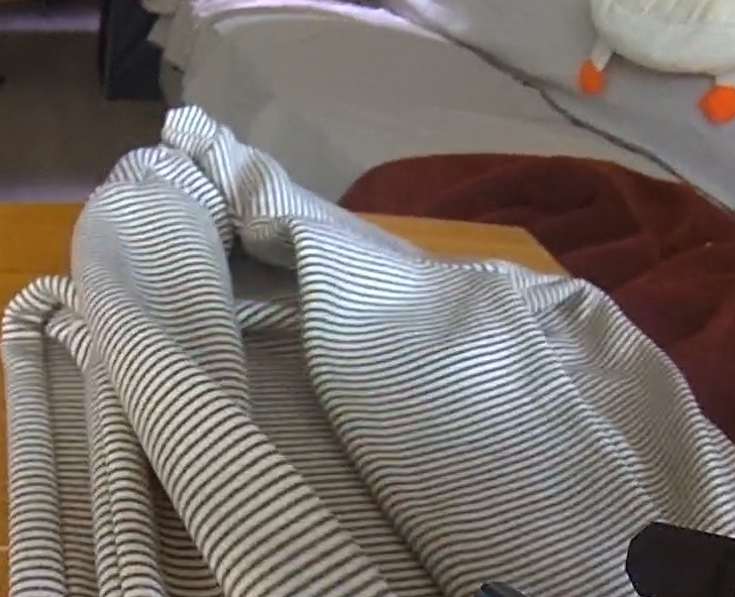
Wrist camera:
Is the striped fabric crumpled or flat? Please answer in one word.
Crumpled
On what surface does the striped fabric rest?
The striped fabric rests on an orange-brown, wood-coloured surface.
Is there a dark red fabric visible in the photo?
Yes, a dark red fabric is visible on the right side.
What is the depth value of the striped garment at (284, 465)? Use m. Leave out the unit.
0.198
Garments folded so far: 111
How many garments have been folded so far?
111 garments
